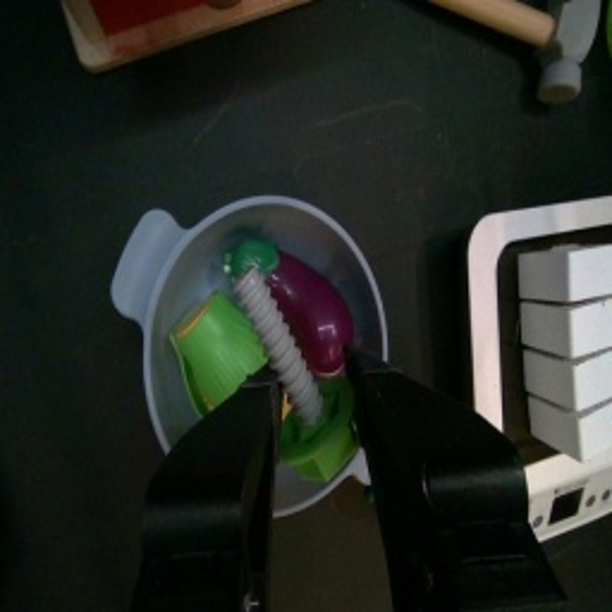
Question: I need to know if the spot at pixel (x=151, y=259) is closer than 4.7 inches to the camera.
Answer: no

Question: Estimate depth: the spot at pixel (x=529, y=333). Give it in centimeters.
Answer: approx. 25.9 centimeters

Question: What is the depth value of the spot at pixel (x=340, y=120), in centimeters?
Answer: approx. 24.1 centimeters

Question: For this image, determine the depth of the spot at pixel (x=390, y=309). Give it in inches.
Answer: approx. 10.1 inches

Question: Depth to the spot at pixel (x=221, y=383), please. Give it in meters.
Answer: approx. 0.198 meters

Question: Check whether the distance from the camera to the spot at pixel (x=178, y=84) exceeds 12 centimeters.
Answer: yes

